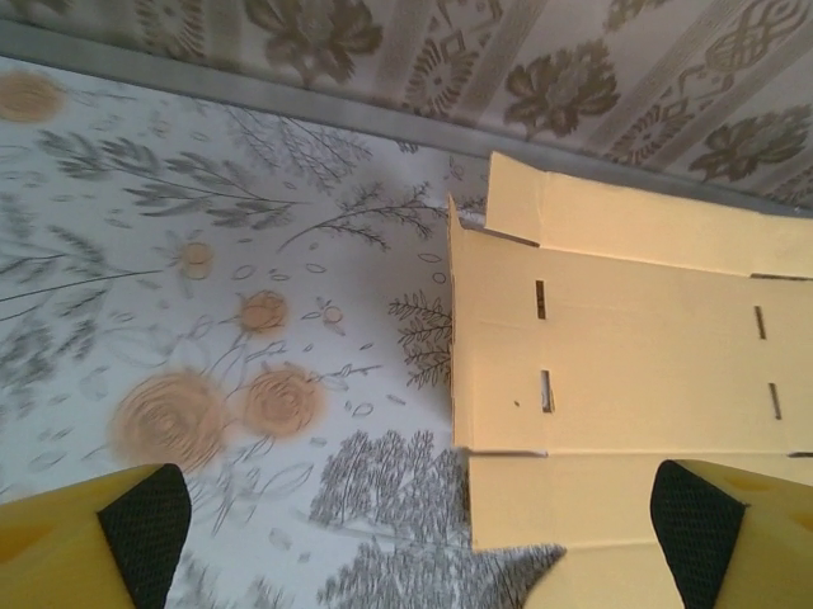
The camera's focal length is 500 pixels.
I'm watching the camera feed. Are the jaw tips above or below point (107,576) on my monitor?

above

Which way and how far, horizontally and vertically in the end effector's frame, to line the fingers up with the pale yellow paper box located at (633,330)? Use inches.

right 4.6, then down 2.2

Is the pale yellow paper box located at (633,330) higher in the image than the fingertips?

yes

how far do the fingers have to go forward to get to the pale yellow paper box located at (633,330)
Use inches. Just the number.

6.3

